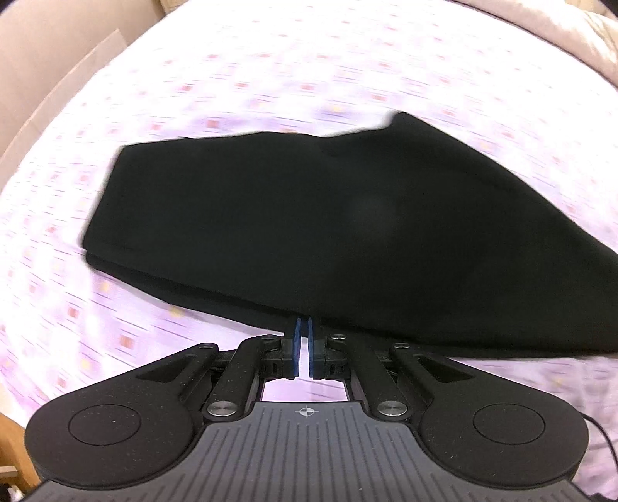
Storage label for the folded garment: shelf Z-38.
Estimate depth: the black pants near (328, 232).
approximately 0.20m

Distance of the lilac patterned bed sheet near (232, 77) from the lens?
approximately 0.30m

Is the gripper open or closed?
Almost fully closed

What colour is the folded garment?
The folded garment is black.

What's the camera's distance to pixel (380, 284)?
approximately 0.18m

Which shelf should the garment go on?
The garment should go on shelf Z-38.

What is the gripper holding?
Nothing

